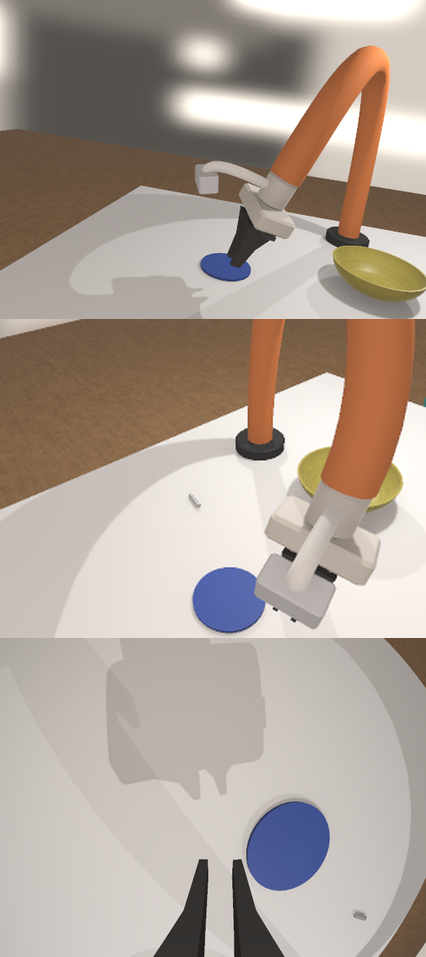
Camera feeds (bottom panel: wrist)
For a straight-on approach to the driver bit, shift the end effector 193 millimetres right and 150 millimetres down.
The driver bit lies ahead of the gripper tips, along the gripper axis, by 38 millimetres.
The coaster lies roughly 86 millimetres from the fingertips.
